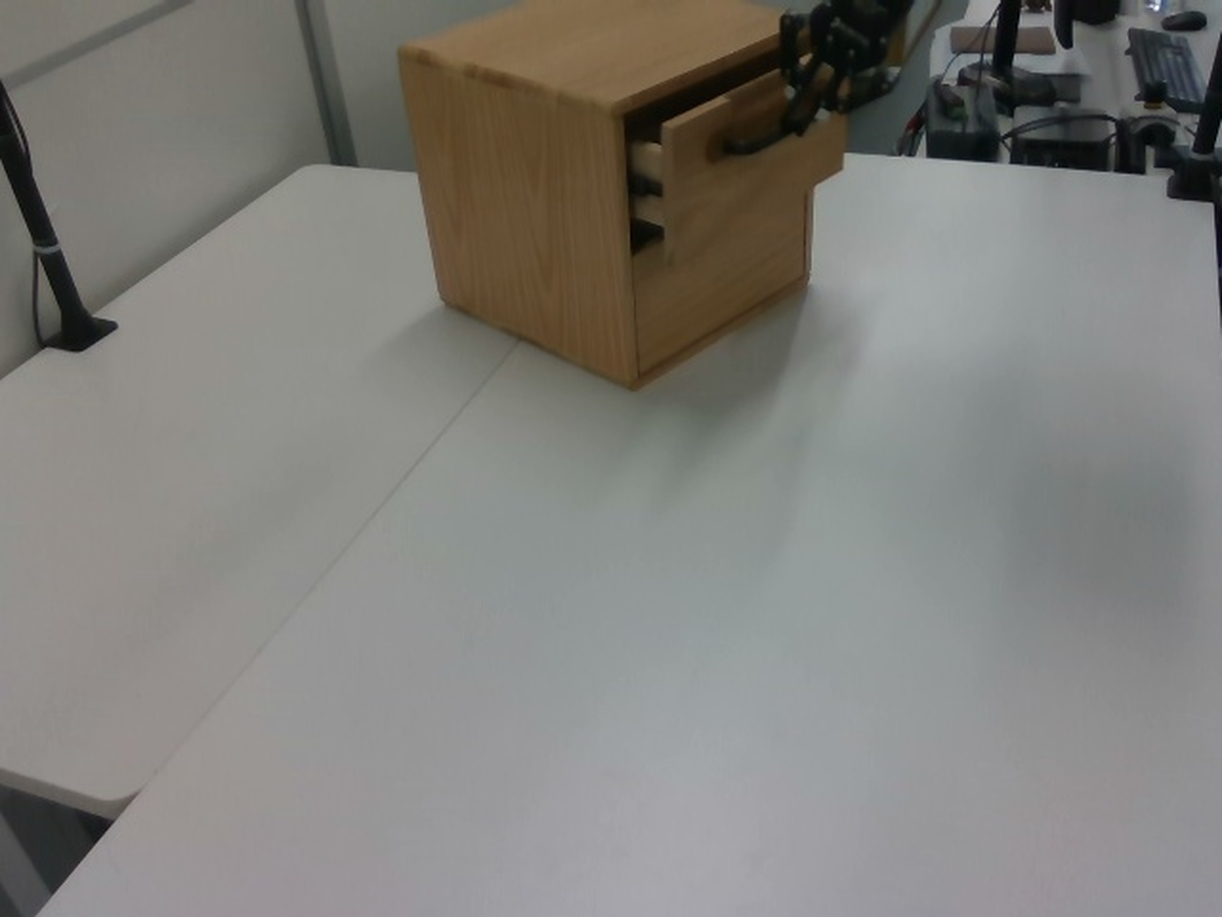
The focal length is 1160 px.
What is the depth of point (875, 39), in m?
1.102
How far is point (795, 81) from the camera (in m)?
1.173
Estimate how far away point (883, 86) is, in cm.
113.6
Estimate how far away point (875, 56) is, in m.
1.126
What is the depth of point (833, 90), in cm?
115.8
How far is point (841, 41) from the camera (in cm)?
113.0
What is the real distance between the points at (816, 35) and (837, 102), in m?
0.069
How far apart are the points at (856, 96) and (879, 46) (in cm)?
5.2
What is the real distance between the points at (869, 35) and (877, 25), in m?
0.011
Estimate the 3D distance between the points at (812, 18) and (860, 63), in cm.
6.4
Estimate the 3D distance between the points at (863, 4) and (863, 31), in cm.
2.5
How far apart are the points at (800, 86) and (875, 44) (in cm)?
8.4
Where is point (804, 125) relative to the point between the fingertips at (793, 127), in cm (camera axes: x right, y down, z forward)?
0.9, 0.3, -1.7
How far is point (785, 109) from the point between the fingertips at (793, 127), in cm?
2.2
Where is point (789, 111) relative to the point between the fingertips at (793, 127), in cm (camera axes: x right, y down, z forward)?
-0.7, -1.0, -1.9
